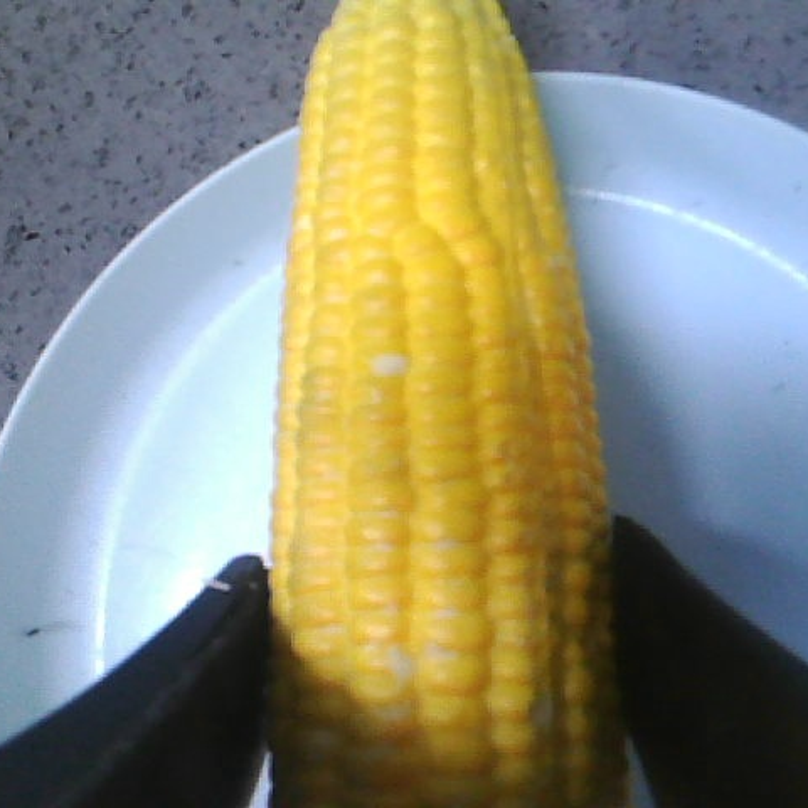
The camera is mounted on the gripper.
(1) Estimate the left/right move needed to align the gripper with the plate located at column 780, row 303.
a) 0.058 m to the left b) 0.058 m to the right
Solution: b)
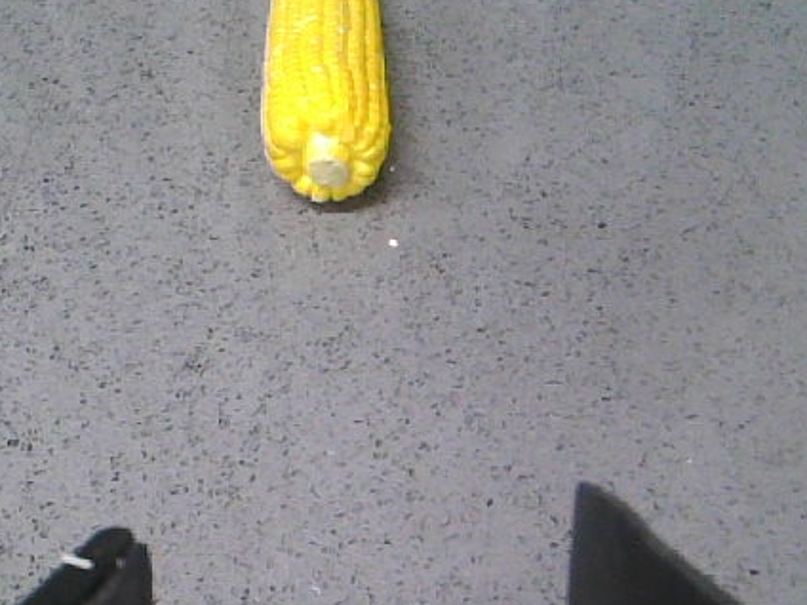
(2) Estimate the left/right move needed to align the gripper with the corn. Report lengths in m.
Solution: 0.013 m to the left.
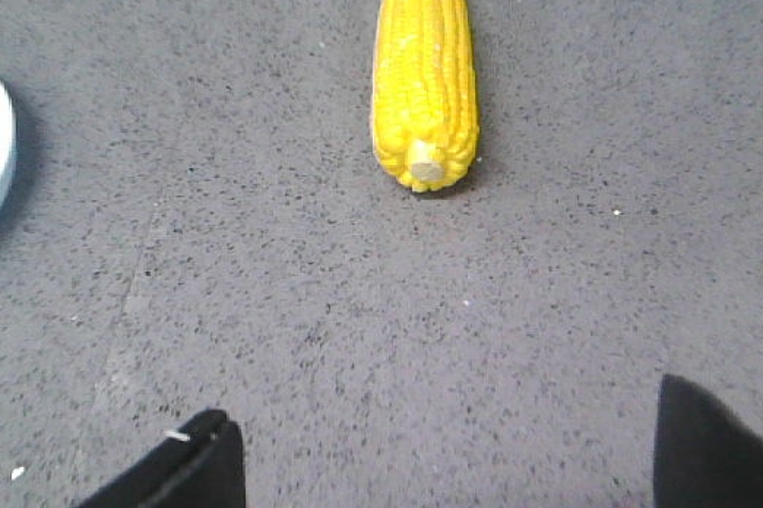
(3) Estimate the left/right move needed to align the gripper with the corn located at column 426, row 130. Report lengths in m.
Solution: 0.011 m to the left.
